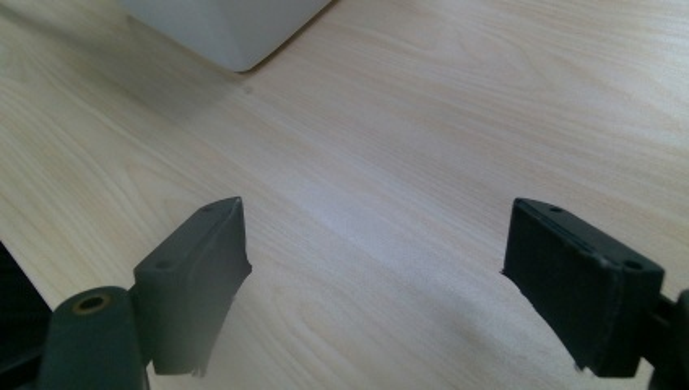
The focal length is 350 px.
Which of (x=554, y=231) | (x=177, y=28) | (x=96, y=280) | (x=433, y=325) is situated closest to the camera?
(x=554, y=231)

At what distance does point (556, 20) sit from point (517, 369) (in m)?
0.20

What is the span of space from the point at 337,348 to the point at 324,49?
0.17 meters

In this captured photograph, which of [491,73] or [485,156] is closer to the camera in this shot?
[485,156]

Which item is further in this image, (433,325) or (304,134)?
(304,134)

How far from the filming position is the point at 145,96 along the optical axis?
22.7cm

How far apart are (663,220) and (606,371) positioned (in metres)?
0.11

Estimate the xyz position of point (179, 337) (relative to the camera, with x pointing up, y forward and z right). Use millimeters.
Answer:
(-27, 68, -32)

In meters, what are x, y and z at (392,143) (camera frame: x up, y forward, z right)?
(0.026, 0.183, 0.025)

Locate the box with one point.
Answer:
(236,31)

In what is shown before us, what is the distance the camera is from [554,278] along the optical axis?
0.265ft

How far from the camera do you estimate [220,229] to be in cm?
8.2

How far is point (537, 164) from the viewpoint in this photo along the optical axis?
0.543ft

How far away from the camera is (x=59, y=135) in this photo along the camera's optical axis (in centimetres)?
22.1

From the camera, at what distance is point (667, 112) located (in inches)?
6.63

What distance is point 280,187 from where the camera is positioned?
0.588 feet

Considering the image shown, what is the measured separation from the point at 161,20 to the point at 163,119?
67mm

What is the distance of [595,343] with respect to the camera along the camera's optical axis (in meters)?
0.07
